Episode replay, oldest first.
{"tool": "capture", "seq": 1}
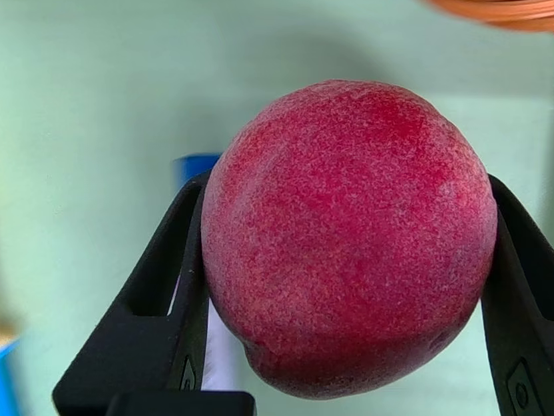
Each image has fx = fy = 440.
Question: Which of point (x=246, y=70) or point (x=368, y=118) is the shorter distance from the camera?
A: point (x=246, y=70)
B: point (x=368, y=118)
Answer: B: point (x=368, y=118)

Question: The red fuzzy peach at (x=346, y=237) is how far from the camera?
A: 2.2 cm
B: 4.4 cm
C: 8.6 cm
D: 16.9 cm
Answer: C: 8.6 cm

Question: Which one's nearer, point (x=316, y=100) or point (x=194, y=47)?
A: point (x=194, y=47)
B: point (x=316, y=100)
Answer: B: point (x=316, y=100)

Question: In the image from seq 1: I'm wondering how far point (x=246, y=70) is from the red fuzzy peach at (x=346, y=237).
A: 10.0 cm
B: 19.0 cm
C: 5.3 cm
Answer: A: 10.0 cm

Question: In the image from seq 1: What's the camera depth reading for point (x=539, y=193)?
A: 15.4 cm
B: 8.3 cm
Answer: A: 15.4 cm

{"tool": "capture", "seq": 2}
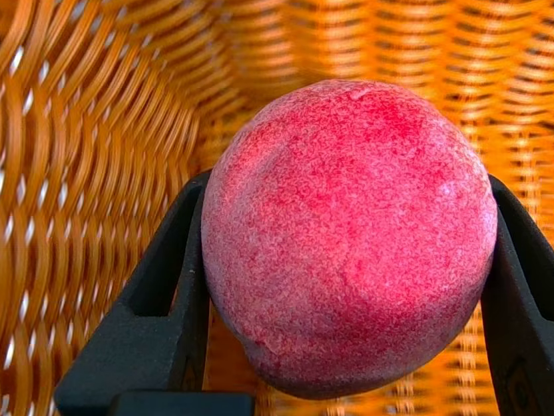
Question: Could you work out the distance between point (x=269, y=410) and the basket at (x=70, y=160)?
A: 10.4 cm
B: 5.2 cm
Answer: A: 10.4 cm

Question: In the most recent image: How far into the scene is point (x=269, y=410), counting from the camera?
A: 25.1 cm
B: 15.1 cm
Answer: B: 15.1 cm

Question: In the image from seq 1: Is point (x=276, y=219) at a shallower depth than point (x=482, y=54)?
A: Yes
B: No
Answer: A: Yes

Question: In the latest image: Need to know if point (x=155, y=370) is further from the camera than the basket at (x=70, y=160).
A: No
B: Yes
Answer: A: No

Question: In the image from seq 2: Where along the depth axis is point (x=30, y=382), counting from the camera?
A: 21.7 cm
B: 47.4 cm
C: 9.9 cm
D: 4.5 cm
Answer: C: 9.9 cm

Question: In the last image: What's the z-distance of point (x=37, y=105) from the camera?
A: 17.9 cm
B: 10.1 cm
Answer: B: 10.1 cm

